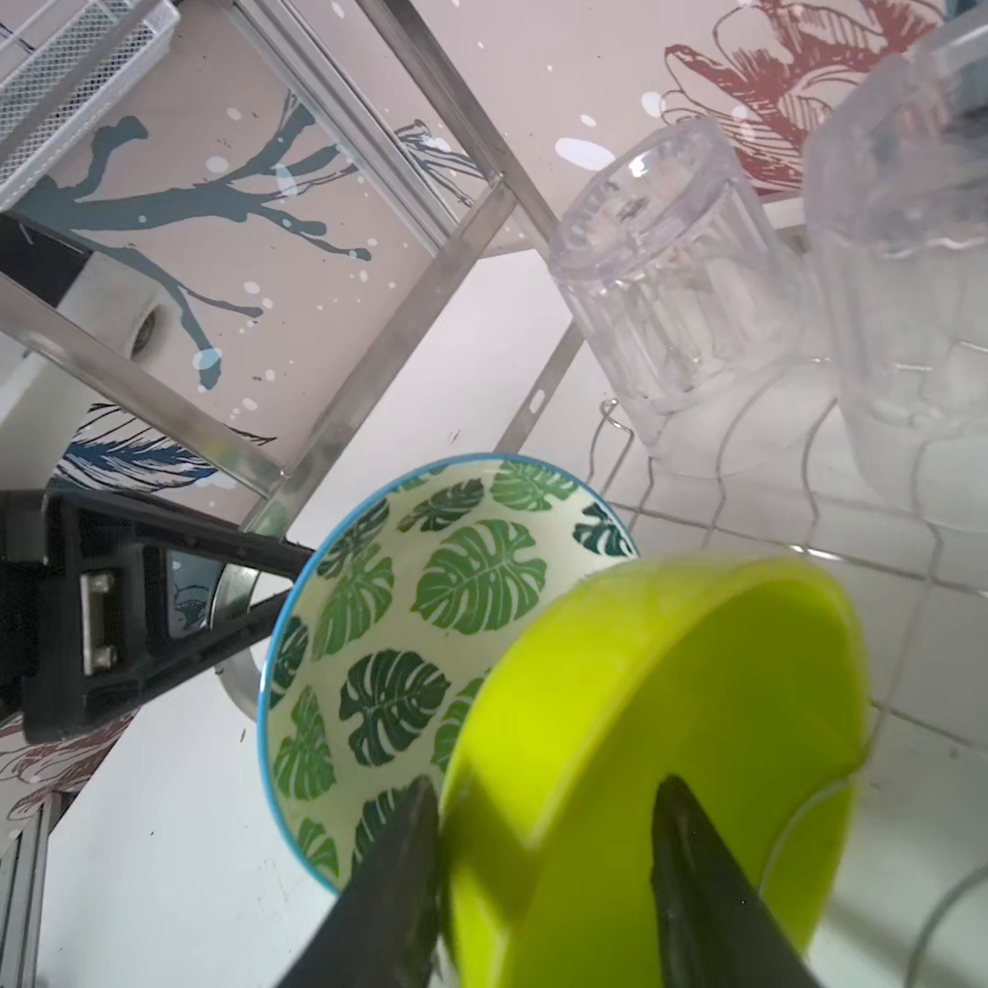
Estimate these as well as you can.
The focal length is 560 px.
gripper left or right of the green-leaf bowl at (413, 616)?
Answer:
right
Moving 0.04 m along the pointing direction, do the gripper's fingertips undershoot the green-leaf bowl at (413, 616)? (yes/no)
Answer:
yes
From the camera's view, does the gripper sit left or right of the dish rack at (382, 359)?
Answer:
right
Tell me whether the dish rack at (382, 359) needs to go down or up in the image to reach the green-leaf bowl at (413, 616).
Answer:
down
